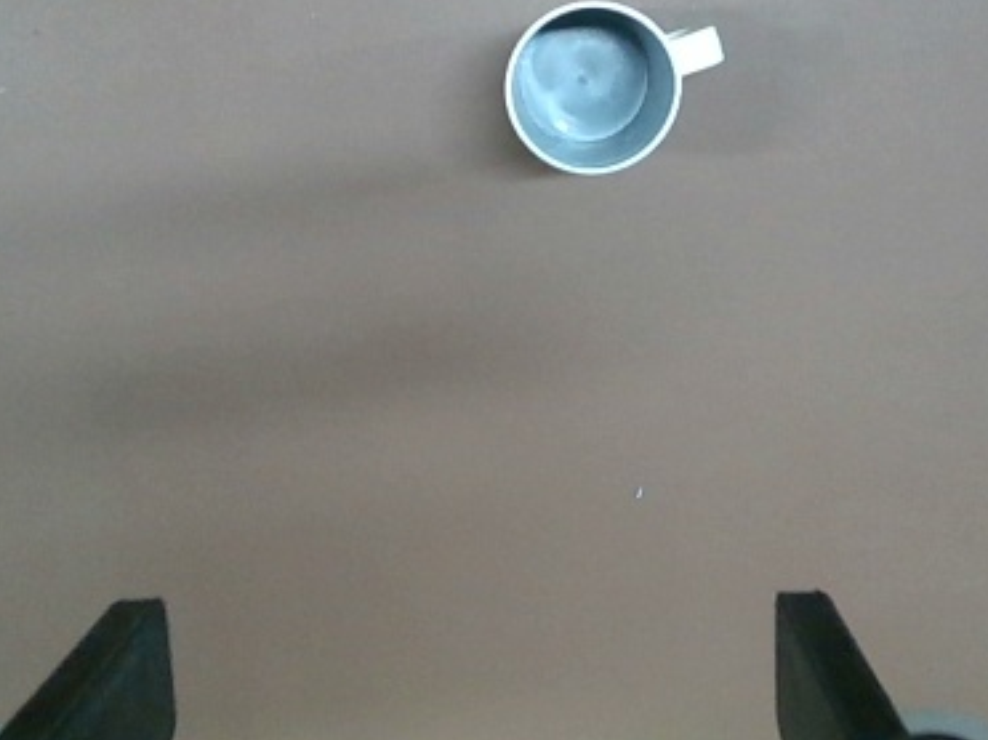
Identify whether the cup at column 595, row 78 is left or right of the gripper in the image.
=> It's right for the cup at column 595, row 78.
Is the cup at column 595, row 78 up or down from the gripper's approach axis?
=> Move up.
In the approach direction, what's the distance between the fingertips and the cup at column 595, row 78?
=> Close to 429 mm.
